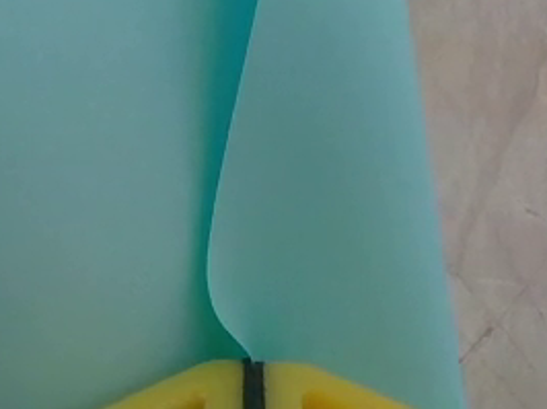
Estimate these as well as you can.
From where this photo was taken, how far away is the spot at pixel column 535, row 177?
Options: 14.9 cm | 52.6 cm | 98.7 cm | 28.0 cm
14.9 cm
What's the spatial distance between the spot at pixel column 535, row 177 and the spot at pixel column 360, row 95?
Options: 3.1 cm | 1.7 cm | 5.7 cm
5.7 cm
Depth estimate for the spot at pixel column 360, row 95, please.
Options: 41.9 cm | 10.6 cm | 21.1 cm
10.6 cm
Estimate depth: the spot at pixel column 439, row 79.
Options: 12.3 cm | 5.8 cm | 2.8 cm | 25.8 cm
12.3 cm
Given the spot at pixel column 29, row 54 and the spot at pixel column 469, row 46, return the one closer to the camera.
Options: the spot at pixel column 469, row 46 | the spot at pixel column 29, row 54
the spot at pixel column 29, row 54
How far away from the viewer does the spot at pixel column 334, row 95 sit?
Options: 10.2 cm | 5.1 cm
10.2 cm
